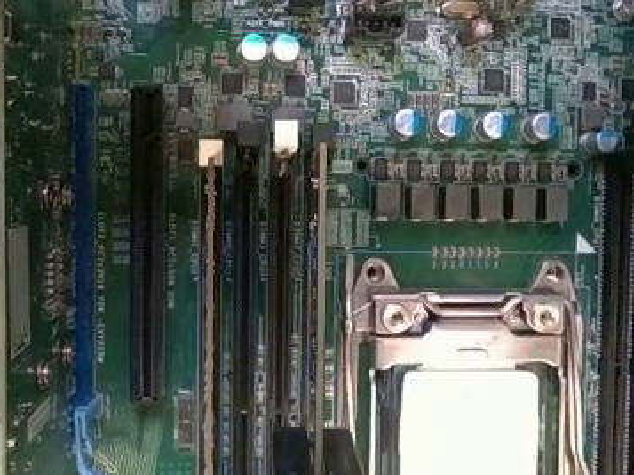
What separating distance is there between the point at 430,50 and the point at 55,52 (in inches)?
4.32

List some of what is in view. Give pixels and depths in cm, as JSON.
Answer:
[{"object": "latch", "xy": [212, 152], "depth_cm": 18.5}, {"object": "CPU socket", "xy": [466, 406], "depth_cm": 21.2}]

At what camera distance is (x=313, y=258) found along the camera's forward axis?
20.8cm

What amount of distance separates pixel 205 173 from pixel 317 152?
0.03 meters

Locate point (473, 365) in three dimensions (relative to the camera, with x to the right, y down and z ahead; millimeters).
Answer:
(46, 38, 213)

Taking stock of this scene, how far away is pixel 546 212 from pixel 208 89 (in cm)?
10.7

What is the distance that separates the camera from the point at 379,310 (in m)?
0.21

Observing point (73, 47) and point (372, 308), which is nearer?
point (73, 47)

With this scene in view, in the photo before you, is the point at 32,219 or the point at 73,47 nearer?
the point at 32,219

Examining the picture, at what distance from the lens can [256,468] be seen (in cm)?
20.7

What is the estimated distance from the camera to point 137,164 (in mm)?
199

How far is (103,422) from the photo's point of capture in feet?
0.67

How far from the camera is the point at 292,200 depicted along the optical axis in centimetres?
20.5

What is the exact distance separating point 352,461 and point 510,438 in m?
0.10

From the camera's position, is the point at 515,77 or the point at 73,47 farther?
the point at 515,77

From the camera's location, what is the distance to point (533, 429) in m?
0.22

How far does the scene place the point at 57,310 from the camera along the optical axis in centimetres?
16.9

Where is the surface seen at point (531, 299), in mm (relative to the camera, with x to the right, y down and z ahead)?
(64, 19, 216)
